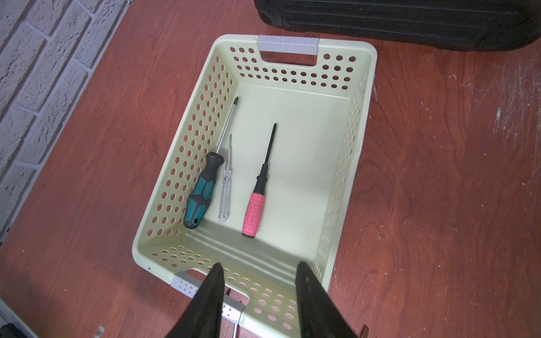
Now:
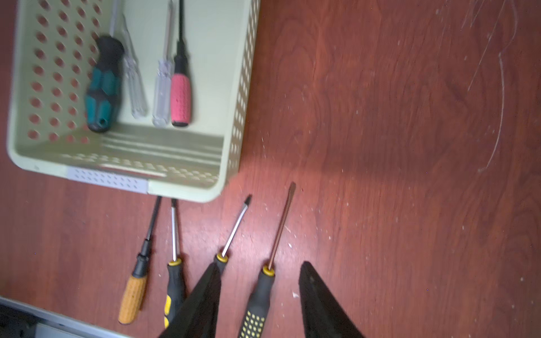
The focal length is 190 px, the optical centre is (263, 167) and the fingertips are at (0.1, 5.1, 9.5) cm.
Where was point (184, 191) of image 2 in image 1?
[268, 332]
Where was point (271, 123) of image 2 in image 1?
[344, 254]
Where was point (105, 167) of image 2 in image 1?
[196, 272]
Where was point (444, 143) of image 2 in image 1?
out of view
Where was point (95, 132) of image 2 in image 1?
[187, 228]
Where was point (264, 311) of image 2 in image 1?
out of view
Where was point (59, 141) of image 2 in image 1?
[162, 235]
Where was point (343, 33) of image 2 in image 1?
[421, 185]
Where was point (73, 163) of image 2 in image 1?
[176, 269]
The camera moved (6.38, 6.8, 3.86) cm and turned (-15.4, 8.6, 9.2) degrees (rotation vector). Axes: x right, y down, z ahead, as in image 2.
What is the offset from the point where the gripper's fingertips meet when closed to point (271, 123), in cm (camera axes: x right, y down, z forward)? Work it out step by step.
Same point in image 1: (344, 254)
Lens distortion: small, but non-square pixels can throw off triangulation
Depth by eye: about 22.5 cm
Right of the camera: about 0.9 cm
Down from the camera: about -4.8 cm
From the fingertips = (right, down, depth) - fingertips = (0.9, -4.8, 22.5) - (0.1, 5.1, 9.5) = (0.8, -9.9, 13.0) cm
Is that point where the fingertips would close? no
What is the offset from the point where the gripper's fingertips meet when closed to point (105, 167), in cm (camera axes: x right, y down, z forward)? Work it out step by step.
Same point in image 1: (196, 272)
Lens distortion: small
Without the rotation = (196, 272) rotated by (15.4, -8.6, -9.2) degrees = (185, 227)
Parallax in x = 185 - 105 = 80 px
Pixels from centre = 185 - 263 = -78 px
Depth = (focal length * move right - pixels from centre * move ahead) / parallax = (190 * 6.38 - (-78) * 3.86) / 80 = (1212.2 - (-301.08)) / 80 = 1513.28 / 80 = 18.9 cm
Right of the camera = (x - centre x) * depth / focal length = (105 - 263) * 18.9 / 190 = -15.7 cm
Down from the camera = (y - centre y) * depth / focal length = (167 - 167) * 18.9 / 190 = 0.0 cm
From the fingertips = (right, down, depth) - fingertips = (-15.7, 0.0, 18.9) - (0.1, 5.1, 9.5) = (-15.8, -5.1, 9.4) cm
Is that point where the fingertips would close? no
